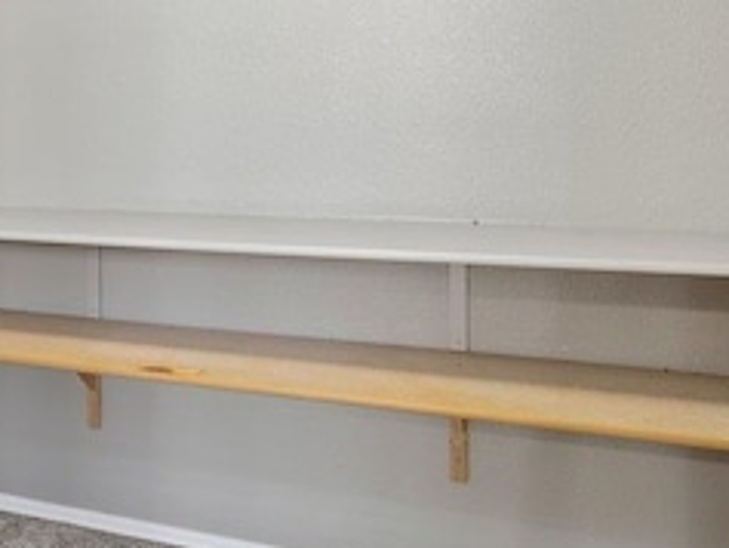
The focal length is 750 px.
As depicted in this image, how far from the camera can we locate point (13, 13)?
2.02 metres

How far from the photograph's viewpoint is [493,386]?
1.82 meters

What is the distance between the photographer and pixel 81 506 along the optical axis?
7.43 ft

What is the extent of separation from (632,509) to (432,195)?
0.84m

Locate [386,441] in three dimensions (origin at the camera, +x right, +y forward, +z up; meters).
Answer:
(0.02, 2.12, -0.41)

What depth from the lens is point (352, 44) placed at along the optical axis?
1.93 meters

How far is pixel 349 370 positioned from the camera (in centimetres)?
186

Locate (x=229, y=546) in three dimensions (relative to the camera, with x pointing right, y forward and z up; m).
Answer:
(-0.41, 2.22, -0.73)

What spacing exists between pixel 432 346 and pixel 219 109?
82 centimetres

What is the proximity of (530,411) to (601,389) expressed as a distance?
0.75 feet

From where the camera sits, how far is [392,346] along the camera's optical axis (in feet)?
6.74

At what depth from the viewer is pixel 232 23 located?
1.95 meters

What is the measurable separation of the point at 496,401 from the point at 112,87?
1.27m

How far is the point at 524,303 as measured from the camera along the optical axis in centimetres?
201

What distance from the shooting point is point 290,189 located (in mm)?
2030

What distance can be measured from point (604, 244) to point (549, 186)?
276 millimetres

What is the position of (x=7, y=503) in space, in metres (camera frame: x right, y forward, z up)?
(-1.11, 2.28, -0.70)

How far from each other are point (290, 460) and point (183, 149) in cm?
89
